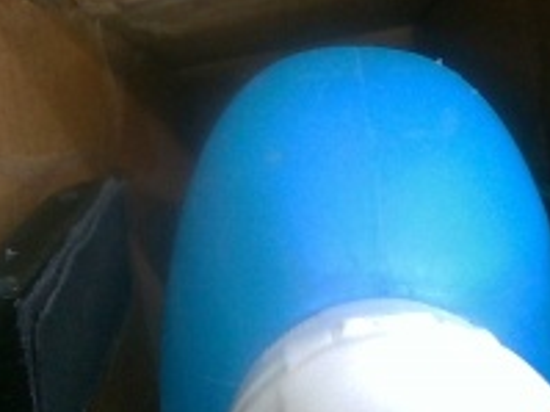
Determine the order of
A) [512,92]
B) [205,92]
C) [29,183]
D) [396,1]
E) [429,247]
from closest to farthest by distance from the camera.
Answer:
[429,247] → [29,183] → [512,92] → [396,1] → [205,92]

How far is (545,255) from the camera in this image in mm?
71

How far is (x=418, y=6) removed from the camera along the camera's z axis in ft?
0.582

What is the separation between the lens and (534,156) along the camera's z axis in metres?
0.122

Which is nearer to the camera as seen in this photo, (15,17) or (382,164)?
(382,164)

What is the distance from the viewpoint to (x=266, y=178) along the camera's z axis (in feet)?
0.222

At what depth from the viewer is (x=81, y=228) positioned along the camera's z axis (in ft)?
0.266

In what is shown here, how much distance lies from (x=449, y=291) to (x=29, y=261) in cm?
4.7

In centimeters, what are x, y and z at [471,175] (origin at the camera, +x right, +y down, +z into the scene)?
(2.2, -0.4, 6.8)

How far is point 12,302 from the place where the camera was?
0.208ft

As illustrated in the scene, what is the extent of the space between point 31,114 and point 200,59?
0.100 meters

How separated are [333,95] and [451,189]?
0.72 inches

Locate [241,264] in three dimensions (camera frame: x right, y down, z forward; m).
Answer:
(-0.004, 0.006, 0.065)

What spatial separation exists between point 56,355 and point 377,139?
46 millimetres

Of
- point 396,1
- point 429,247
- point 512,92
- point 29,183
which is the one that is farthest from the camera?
point 396,1

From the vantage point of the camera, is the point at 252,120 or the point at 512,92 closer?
the point at 252,120

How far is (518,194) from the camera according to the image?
0.071 metres

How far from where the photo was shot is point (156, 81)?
0.575 feet

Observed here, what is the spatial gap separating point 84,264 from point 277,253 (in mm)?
31

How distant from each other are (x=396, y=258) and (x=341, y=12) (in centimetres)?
12.9

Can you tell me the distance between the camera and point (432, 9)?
17.4cm

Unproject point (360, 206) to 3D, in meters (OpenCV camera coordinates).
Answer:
(0.009, 0.000, 0.064)

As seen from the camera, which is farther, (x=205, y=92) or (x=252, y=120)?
(x=205, y=92)
